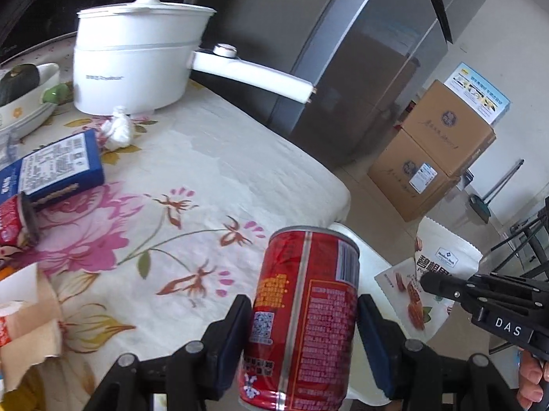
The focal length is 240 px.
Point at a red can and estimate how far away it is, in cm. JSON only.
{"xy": [294, 372], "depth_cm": 8.0}
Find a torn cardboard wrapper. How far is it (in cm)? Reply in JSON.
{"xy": [422, 312], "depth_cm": 18.5}
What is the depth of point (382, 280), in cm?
19.4
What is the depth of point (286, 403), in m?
0.074
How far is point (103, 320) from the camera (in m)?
0.126
